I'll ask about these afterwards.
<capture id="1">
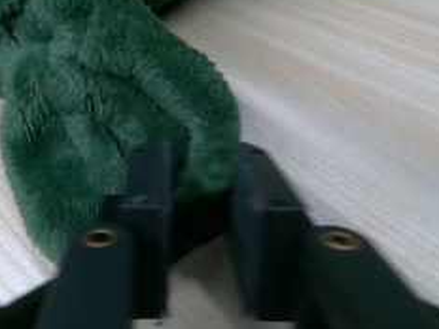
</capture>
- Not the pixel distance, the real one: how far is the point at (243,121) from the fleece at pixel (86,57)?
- Roughly 5.9 cm in a straight line.
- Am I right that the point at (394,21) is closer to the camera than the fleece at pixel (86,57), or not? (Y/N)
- N
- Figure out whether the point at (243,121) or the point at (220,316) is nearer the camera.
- It's the point at (220,316).
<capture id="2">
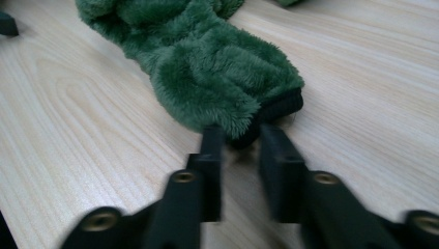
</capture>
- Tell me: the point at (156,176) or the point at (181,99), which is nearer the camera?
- The point at (181,99) is closest.
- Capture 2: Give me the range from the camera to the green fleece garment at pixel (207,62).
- Somewhere near 10.6 cm.
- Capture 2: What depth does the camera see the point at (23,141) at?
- Roughly 14.9 cm from the viewpoint.
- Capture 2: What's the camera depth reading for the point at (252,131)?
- 9.7 cm or so.
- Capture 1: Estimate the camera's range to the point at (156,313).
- The point at (156,313) sits about 7.6 cm away.
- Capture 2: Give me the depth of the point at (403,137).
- 10.7 cm.
